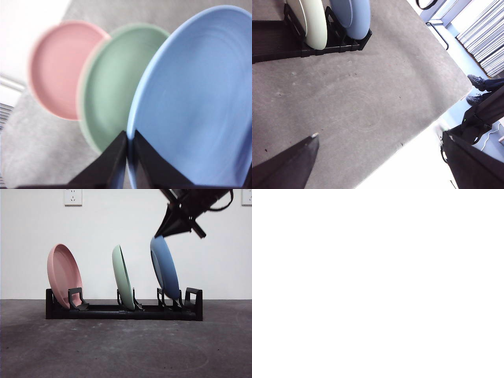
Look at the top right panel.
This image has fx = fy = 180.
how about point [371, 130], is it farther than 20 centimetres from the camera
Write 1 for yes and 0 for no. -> 1
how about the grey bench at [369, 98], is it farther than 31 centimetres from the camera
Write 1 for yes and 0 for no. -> 1
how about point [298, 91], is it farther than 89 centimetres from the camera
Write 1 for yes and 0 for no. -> 0
